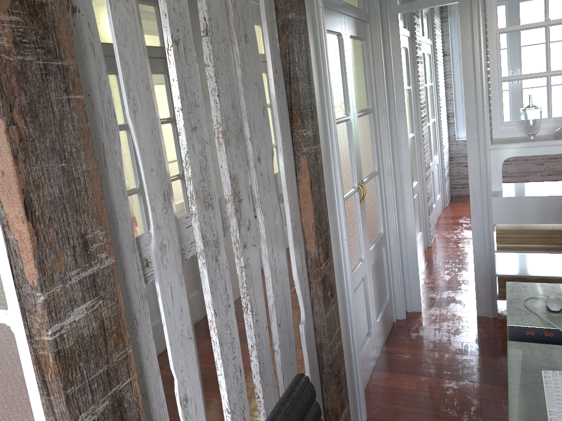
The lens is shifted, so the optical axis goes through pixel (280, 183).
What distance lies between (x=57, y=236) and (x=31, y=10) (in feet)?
1.30

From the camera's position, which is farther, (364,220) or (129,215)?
(364,220)

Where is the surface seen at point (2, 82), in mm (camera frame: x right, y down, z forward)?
(-450, -163, 785)

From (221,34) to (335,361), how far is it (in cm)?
150

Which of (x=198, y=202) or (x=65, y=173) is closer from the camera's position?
(x=65, y=173)

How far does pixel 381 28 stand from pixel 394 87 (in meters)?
0.41

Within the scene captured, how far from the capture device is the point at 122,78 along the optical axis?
1097mm

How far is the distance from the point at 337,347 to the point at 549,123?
223cm

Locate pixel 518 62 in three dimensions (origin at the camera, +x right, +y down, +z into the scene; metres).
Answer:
(1.63, -0.83, 3.32)

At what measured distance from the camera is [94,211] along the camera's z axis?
0.95 m

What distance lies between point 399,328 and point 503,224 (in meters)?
1.02

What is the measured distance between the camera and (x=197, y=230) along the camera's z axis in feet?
4.42

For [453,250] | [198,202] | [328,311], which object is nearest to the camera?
[198,202]

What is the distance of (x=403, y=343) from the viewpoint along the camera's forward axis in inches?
126

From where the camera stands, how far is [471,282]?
13.1ft

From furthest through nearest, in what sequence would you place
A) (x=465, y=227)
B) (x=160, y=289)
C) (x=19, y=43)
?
1. (x=465, y=227)
2. (x=160, y=289)
3. (x=19, y=43)

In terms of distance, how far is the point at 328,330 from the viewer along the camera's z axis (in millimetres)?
2118

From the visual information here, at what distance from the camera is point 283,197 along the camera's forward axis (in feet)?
6.21

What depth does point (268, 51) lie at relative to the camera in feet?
5.91

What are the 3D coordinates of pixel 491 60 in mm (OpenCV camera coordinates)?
(1455, -854, 3360)

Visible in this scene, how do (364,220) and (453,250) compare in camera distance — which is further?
(453,250)

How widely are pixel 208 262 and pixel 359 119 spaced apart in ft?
5.90

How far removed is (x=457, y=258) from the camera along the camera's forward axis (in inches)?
179
